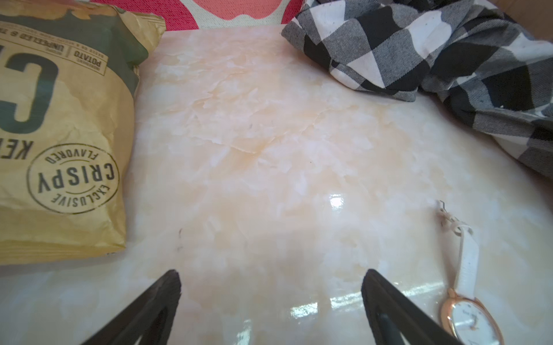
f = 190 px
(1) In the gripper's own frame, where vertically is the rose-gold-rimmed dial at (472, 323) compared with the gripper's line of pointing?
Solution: 0.046 metres down
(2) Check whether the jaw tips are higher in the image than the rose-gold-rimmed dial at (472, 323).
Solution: yes
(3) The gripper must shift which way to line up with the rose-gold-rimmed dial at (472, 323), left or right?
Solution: right
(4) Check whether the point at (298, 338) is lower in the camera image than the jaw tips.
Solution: yes
